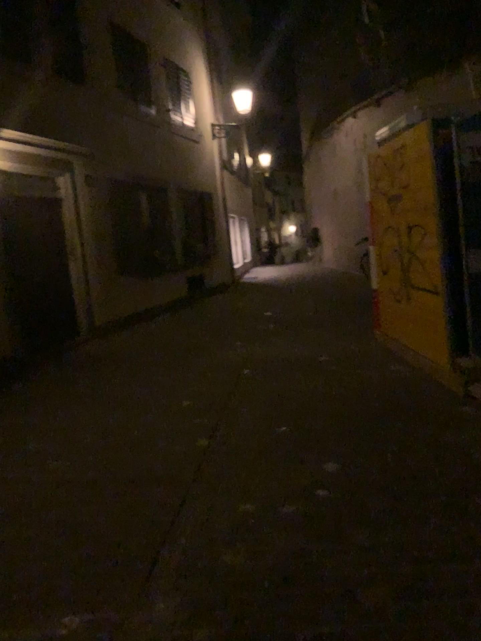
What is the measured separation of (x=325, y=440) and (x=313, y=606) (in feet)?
5.55

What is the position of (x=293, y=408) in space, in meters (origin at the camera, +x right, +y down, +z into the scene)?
(0.45, 0.80, 4.56)

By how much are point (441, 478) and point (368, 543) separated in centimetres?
74

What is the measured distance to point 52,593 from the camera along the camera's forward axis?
94.9 inches

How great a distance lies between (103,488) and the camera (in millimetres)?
3385

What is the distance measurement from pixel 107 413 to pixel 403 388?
261 centimetres

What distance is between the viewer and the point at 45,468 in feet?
12.3

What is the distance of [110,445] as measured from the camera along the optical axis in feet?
13.3

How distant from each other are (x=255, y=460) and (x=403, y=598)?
5.16 feet

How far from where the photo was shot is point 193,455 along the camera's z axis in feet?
12.4

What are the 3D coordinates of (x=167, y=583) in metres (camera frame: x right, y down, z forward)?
(-0.32, 1.20, 2.40)

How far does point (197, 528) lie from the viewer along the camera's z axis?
2824mm

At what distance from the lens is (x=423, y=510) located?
2.70m

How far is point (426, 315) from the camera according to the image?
16.1 feet

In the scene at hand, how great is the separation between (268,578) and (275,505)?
62 cm

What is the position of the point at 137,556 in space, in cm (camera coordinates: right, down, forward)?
(-50, 119, 264)

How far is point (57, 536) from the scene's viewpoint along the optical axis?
2.88m
